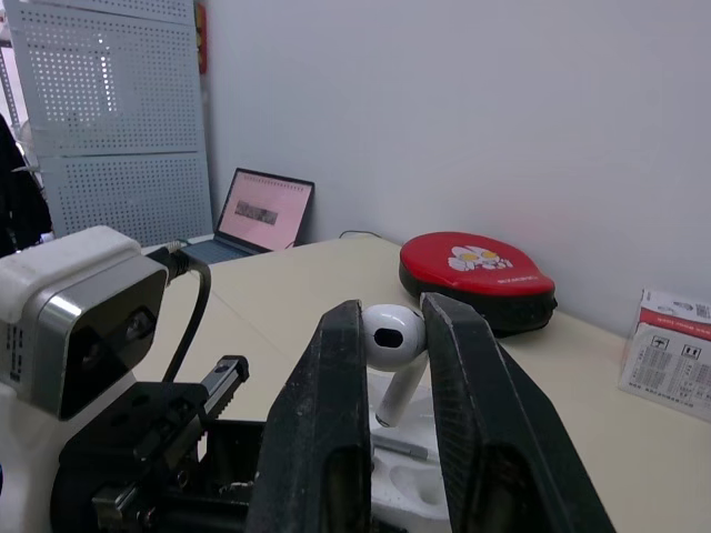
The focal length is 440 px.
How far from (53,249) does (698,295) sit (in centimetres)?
71.1

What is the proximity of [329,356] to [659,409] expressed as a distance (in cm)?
57.7

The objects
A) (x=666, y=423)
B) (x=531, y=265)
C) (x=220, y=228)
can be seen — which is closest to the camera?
(x=666, y=423)

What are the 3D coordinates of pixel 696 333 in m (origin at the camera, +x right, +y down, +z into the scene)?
(0.382, 0.077, 0.480)

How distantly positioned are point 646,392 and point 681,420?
4.4 cm

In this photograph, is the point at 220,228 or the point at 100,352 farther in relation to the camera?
the point at 220,228

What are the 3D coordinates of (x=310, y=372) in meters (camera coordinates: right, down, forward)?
(-0.008, 0.017, 0.071)

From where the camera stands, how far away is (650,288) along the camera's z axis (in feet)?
2.01

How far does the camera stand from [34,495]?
0.397 ft

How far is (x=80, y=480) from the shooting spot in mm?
125

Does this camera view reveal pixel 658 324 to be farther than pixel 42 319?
Yes

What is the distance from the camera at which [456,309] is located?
3.55 inches

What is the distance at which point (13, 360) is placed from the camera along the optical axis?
11.2cm

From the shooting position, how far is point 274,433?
0.06 m

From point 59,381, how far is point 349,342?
87 millimetres

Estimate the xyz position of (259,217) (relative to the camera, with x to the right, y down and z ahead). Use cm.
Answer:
(-28.3, -14.0, 122.1)

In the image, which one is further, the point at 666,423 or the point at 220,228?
the point at 220,228

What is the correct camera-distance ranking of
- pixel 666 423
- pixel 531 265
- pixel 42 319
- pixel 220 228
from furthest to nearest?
pixel 220 228 → pixel 531 265 → pixel 666 423 → pixel 42 319

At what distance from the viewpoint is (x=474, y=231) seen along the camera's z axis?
31.78 inches

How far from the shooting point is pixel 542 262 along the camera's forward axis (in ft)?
2.39

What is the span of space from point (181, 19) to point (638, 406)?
148.4 cm

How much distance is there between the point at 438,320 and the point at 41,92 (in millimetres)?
1460

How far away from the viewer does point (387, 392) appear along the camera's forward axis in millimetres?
121
